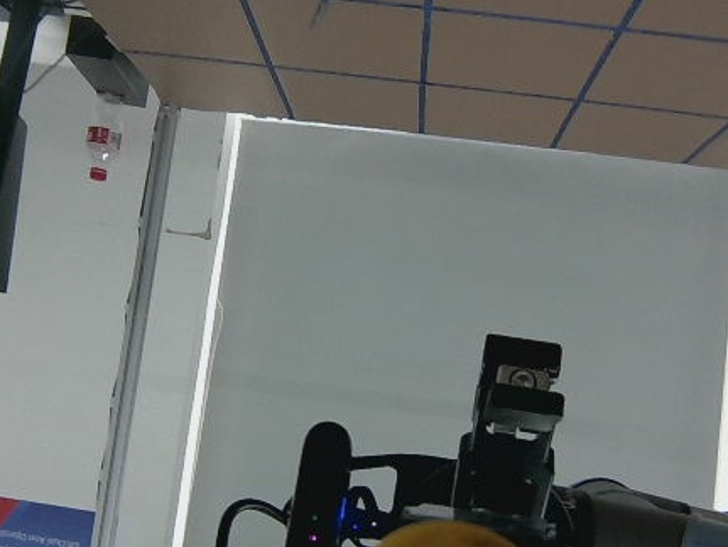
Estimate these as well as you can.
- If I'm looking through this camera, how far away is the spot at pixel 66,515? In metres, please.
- Around 2.368 metres.
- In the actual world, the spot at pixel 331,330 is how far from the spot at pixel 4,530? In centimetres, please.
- Around 116.6 centimetres.
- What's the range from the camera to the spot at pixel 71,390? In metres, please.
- Around 2.423 metres.
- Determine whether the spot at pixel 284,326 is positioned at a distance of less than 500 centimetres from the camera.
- Yes.
